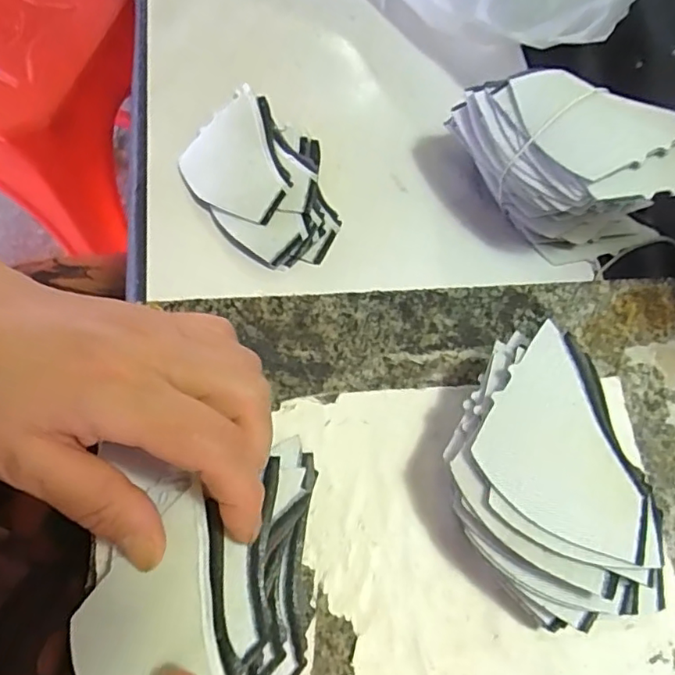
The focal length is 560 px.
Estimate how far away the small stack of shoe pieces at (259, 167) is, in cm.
33.6
